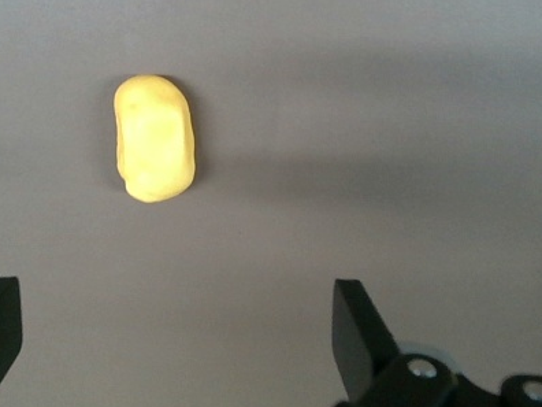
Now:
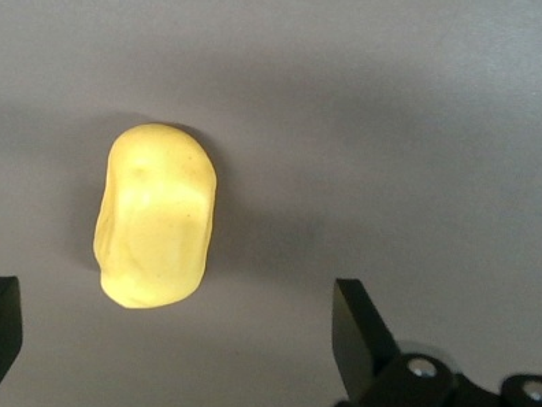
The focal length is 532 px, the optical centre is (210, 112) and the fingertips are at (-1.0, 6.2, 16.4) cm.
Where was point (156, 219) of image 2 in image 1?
[150, 132]
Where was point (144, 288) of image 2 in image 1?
[153, 182]
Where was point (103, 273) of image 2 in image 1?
[126, 181]
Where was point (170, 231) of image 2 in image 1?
[160, 139]
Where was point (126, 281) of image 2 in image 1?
[141, 180]
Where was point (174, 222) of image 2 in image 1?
[162, 133]
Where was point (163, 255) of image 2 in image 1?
[160, 156]
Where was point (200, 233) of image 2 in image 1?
[181, 137]
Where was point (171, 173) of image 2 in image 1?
[153, 101]
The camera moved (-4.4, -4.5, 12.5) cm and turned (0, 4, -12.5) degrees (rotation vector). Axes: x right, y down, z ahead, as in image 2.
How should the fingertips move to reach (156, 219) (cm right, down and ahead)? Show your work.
Same point in image 1: (150, 132)
Lens distortion: small
Without the rotation = (150, 132) rotated by (0, -4, 12.5) degrees = (109, 115)
Parallax in y = 115 - 219 = -104 px
Pixels from centre = 115 - 112 = 3 px
Depth = (focal length * move down - pixels from centre * move ahead) / parallax = (532 * (-4.5) - 3 * 12.5) / (-104) = (-2394 - 37.5) / (-104) = -2431.5 / (-104) = 23.4 cm
Right of the camera = (x - centre x) * depth / focal length = (156 - 210) * 23.4 / 532 = -2.4 cm
Down from the camera = (y - centre y) * depth / focal length = (219 - 112) * 23.4 / 532 = 4.7 cm
From the fingertips = (right, down, depth) - fingertips = (-2.4, 4.7, 23.4) - (-1.0, 6.2, 16.4) = (-1.4, -1.5, 7.0) cm
Is that point where the fingertips would close? no
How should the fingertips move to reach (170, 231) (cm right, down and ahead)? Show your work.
Same point in image 1: (160, 139)
Lens distortion: small
Without the rotation = (160, 139) rotated by (0, -4, 12.5) degrees = (118, 124)
Parallax in y = 124 - 231 = -107 px
Pixels from centre = 124 - 112 = 12 px
Depth = (focal length * move down - pixels from centre * move ahead) / parallax = (532 * (-4.5) - 12 * 12.5) / (-107) = (-2394 - 150) / (-107) = -2544 / (-107) = 23.8 cm
Right of the camera = (x - centre x) * depth / focal length = (170 - 210) * 23.8 / 532 = -1.8 cm
Down from the camera = (y - centre y) * depth / focal length = (231 - 112) * 23.8 / 532 = 5.3 cm
From the fingertips = (right, down, depth) - fingertips = (-1.8, 5.3, 23.8) - (-1.0, 6.2, 16.4) = (-0.8, -0.9, 7.4) cm
Is that point where the fingertips would close? no
